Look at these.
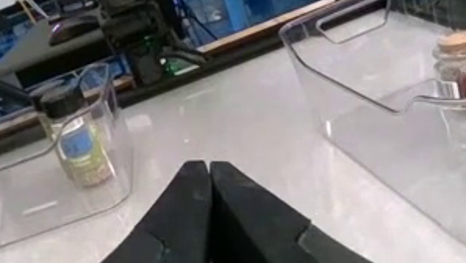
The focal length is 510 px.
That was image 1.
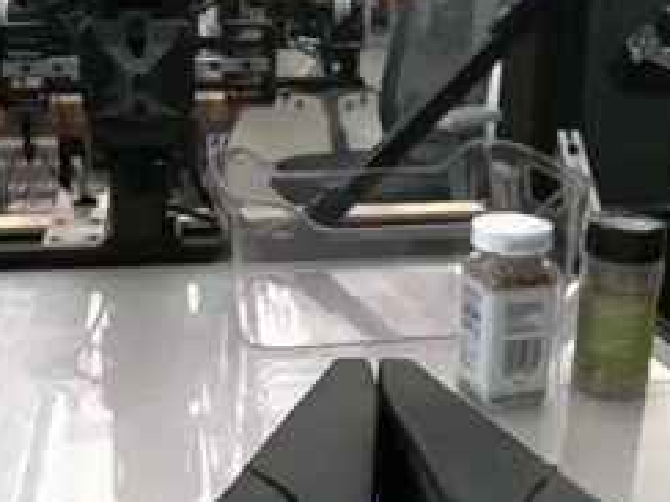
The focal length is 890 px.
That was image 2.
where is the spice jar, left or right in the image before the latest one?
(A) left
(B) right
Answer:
(A)
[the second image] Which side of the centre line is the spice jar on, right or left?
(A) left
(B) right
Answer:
(B)
